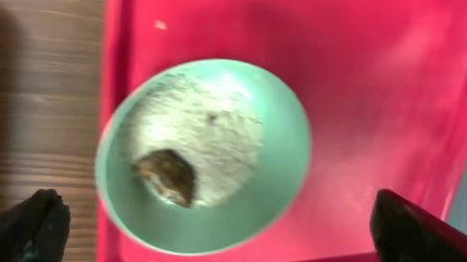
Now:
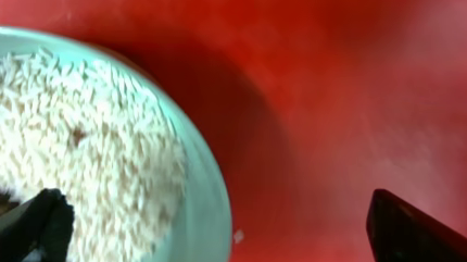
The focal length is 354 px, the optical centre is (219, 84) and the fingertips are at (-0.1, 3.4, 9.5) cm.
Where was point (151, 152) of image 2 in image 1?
[247, 128]
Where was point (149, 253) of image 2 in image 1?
[242, 188]
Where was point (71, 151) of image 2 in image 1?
[207, 126]
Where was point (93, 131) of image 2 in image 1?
[219, 114]
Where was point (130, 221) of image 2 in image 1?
[235, 166]
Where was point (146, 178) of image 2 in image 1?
[243, 143]
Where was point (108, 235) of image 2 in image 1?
[224, 174]
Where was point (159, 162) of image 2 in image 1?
[250, 133]
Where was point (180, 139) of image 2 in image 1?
[263, 121]
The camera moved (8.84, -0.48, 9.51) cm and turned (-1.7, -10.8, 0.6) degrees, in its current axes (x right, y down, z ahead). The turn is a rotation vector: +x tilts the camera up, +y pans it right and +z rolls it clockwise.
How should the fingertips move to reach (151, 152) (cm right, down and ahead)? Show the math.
In image 1: (247, 128)
Lens distortion: small
With the camera's turn undone = (247, 128) rotated by (1.7, 10.8, -0.6) degrees = (316, 118)
Shift in x = 316 - 151 = 165 px
Pixels from centre = 316 - 219 = 97 px
Depth = (focal length × move right - pixels from centre × move ahead) / shift = (354 × 8.84 - 97 × 9.51) / 165 = (3129.36 - 922.47) / 165 = 2206.89 / 165 = 13.4 cm
Right of the camera = (x - centre x) × depth / focal length = (151 - 219) × 13.4 / 354 = -2.6 cm
Down from the camera = (y - centre y) × depth / focal length = (152 - 84) × 13.4 / 354 = 2.6 cm
Offset = (right, down, depth) - fingertips = (-2.6, 2.6, 13.4) - (-0.1, 3.4, 9.5) = (-2.5, -0.8, 3.9) cm
Between the fingers? no
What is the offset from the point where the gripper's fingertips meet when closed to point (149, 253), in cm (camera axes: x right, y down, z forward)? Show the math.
In image 1: (242, 188)
Lens distortion: small
With the camera's turn undone = (242, 188) rotated by (1.7, 10.8, -0.6) degrees = (311, 179)
Shift in x = 311 - 149 = 162 px
Pixels from centre = 311 - 219 = 92 px
Depth = (focal length × move right - pixels from centre × move ahead) / shift = (354 × 8.84 - 92 × 9.51) / 162 = (3129.36 - 874.92) / 162 = 2254.44 / 162 = 13.9 cm
Right of the camera = (x - centre x) × depth / focal length = (149 - 219) × 13.9 / 354 = -2.7 cm
Down from the camera = (y - centre y) × depth / focal length = (253 - 84) × 13.9 / 354 = 6.6 cm
Offset = (right, down, depth) - fingertips = (-2.7, 6.6, 13.9) - (-0.1, 3.4, 9.5) = (-2.6, 3.2, 4.4) cm
Between the fingers? no
